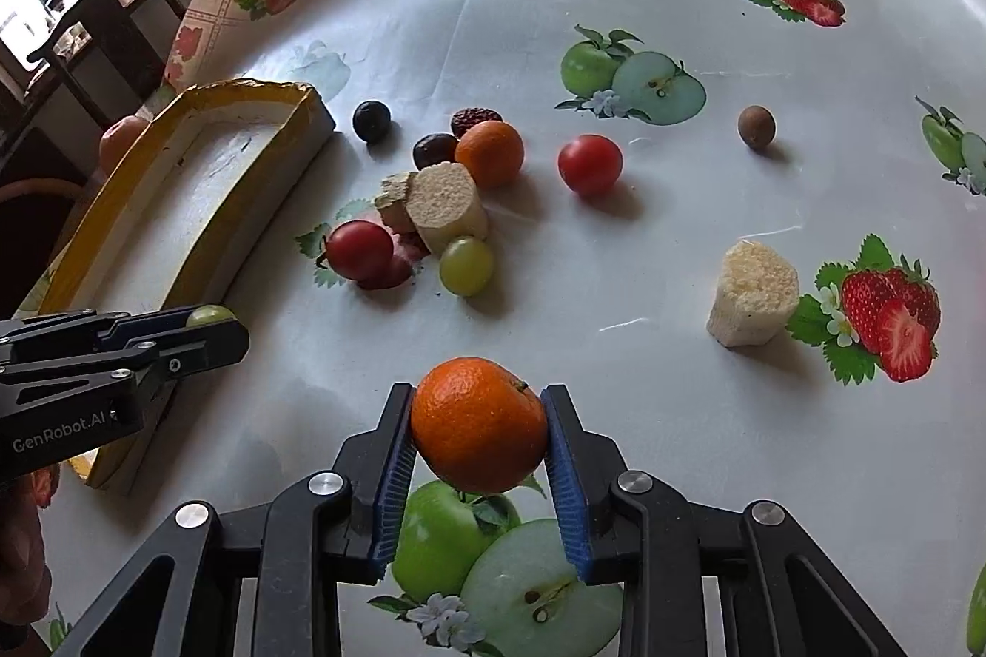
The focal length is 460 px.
> Give an estimate of the distance between the apple at pixel (x=449, y=527) and the small orange at pixel (x=478, y=423). Answer in cm.
That's roughly 8.5 centimeters.
> Please identify which of the small orange at pixel (x=478, y=423) and the green grape at pixel (x=465, y=263) is nearest the camera.
The small orange is in front.
> How broad is the green grape at pixel (x=465, y=263)? Answer in cm.
About 2.3 centimeters across.
